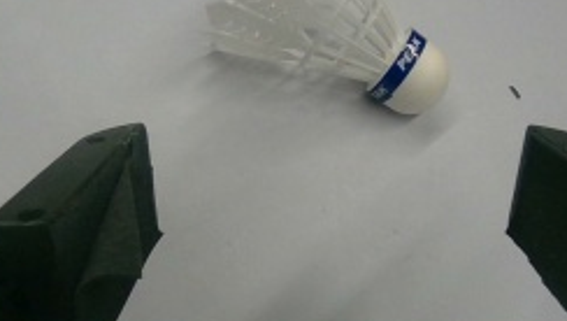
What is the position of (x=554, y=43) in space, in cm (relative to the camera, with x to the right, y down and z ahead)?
(11.8, -5.1, 21.5)

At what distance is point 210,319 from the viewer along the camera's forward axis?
0.139 m

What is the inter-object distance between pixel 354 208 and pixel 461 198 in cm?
3.8

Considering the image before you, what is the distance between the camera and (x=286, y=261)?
0.490 feet

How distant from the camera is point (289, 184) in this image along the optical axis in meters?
0.163

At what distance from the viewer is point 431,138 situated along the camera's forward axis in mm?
179

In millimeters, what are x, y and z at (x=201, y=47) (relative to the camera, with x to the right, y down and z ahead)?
(-30, -41, 189)

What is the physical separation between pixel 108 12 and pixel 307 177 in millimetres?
98

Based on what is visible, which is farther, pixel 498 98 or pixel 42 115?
pixel 498 98

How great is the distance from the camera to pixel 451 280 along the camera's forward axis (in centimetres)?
15.3

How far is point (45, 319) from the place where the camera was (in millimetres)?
74

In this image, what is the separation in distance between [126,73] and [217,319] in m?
0.091

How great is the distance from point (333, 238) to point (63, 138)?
9.0cm

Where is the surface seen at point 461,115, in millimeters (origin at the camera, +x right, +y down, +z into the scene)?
(67, -17, 187)

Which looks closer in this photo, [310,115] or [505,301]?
[505,301]

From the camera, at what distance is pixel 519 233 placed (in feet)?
0.341

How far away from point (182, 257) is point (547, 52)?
0.173 m

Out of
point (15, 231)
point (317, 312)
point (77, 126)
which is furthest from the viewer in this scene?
point (77, 126)

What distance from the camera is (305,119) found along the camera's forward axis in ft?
0.582

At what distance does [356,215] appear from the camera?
0.525 feet

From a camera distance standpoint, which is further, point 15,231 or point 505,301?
point 505,301

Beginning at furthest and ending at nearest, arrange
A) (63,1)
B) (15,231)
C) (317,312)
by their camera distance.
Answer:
1. (63,1)
2. (317,312)
3. (15,231)

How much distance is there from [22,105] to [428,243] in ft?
0.451
